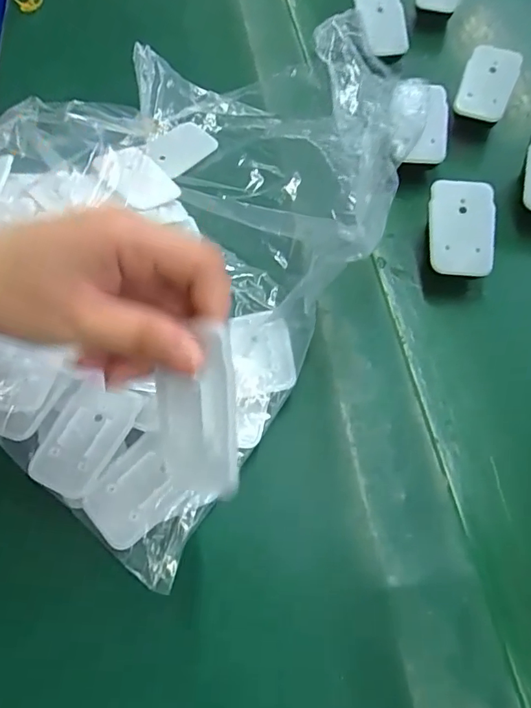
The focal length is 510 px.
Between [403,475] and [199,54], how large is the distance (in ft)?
2.571

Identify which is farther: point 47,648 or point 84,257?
point 47,648

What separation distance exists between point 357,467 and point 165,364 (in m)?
0.144

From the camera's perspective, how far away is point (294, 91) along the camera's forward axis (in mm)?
408

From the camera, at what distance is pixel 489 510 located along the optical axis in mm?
302

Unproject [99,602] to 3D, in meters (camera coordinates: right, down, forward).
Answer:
(-0.091, 0.135, 0.281)

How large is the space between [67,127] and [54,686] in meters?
0.344

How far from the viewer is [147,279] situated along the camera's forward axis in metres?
0.205

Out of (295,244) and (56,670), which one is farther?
(295,244)

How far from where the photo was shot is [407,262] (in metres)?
0.369

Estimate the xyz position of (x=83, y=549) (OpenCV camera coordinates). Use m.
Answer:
(-0.102, 0.110, 0.288)

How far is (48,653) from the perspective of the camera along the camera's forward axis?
0.268 meters

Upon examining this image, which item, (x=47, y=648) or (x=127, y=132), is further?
(x=127, y=132)

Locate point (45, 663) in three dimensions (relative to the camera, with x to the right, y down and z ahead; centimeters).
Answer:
(-11.4, 16.1, 26.7)

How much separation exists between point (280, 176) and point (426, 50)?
0.233 meters

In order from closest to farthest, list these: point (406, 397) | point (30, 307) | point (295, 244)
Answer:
point (30, 307) → point (406, 397) → point (295, 244)

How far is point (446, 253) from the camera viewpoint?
345 mm

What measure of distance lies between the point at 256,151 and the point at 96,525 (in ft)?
0.996

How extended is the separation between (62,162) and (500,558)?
400 mm

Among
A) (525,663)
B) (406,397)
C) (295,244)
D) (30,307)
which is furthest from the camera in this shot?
(295,244)

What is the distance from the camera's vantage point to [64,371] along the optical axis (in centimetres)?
30.8

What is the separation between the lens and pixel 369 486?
29.3 centimetres

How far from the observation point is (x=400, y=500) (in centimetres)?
29.0
